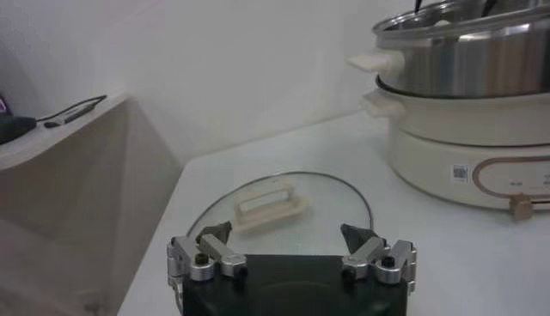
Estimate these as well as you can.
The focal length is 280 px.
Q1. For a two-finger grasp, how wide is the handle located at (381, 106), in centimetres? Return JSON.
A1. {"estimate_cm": 3.0}

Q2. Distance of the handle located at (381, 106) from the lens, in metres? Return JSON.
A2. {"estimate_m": 0.371}

